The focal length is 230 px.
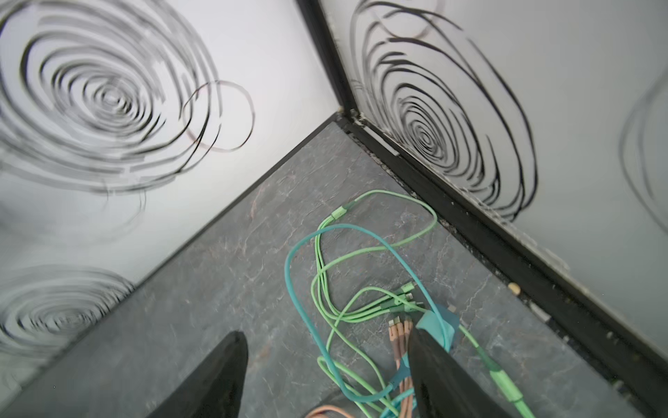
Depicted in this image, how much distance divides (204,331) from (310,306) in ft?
0.639

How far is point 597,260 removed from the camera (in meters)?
0.201

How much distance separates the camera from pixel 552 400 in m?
0.194

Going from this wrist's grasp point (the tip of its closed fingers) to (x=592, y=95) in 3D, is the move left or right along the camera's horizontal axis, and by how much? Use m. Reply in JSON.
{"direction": "right", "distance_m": 0.155}

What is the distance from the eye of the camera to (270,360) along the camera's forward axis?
0.311 metres

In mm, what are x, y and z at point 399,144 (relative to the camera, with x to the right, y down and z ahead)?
(136, -108, 433)

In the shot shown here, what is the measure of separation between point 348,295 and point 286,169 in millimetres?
265

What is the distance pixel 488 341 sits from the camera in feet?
0.743

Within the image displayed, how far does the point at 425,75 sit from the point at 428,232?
171mm

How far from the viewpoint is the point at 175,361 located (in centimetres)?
37.8

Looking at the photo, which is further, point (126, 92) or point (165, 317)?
point (165, 317)

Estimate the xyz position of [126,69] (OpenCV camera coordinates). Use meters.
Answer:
(-0.280, -0.180, 0.326)

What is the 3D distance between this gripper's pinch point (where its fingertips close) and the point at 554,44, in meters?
0.198

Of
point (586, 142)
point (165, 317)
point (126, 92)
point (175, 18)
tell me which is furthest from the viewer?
point (165, 317)

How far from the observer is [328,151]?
0.439m

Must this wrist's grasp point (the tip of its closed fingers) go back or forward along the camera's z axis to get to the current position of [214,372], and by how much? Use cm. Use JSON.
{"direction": "back", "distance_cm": 2.5}

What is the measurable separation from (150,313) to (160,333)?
0.196ft

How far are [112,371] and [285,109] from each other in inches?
21.99

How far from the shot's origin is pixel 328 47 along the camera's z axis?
0.402 metres

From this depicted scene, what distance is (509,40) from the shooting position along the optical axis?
0.157 metres

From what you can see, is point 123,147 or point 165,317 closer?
point 123,147

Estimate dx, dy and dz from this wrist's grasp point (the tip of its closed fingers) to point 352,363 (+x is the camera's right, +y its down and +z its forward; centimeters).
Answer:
(3.1, 11.8, 17.4)

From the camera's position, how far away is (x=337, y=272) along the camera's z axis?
0.325 meters

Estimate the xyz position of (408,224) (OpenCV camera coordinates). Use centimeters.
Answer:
(11.0, 2.2, 31.1)

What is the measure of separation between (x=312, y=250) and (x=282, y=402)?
18.0 centimetres

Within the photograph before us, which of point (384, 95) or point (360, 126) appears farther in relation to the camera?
point (360, 126)

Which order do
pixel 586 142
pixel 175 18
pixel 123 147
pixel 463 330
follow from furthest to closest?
pixel 123 147 → pixel 175 18 → pixel 463 330 → pixel 586 142
